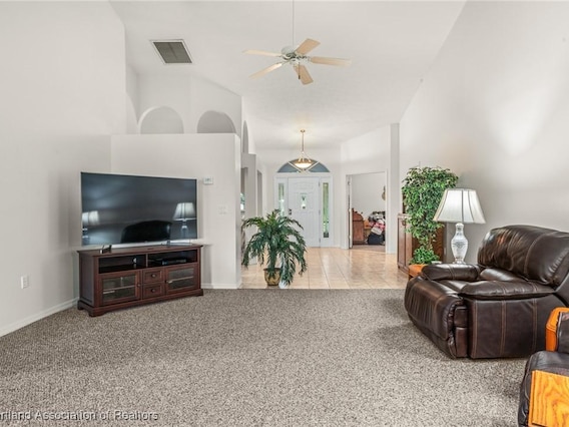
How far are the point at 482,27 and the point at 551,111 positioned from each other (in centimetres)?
180

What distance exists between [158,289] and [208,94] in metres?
3.72

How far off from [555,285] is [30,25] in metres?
5.14

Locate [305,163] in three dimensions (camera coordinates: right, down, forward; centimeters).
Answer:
(54, -129, 960)

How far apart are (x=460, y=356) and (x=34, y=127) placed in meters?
4.34

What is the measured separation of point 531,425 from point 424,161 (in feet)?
19.1

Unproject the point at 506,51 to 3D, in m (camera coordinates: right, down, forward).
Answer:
(2.51, -1.83, 4.09)

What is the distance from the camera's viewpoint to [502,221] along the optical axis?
4280 millimetres

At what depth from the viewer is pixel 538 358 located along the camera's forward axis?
5.87 feet

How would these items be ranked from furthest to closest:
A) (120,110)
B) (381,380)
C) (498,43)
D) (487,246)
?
1. (120,110)
2. (498,43)
3. (487,246)
4. (381,380)

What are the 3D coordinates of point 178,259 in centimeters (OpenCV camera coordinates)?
(-135, 58, 477)

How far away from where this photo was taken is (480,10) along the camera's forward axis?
4.55 metres

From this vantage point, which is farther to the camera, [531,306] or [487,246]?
[487,246]

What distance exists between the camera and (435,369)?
252cm

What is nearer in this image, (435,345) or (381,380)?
(381,380)

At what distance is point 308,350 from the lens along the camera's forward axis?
2876mm

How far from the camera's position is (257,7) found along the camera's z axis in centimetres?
462

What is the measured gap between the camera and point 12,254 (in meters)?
3.50

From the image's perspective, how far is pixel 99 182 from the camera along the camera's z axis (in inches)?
161

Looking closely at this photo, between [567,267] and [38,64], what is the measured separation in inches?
198

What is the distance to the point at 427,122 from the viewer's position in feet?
20.9

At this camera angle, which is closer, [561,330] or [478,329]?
[561,330]

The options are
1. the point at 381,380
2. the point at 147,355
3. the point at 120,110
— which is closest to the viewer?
the point at 381,380
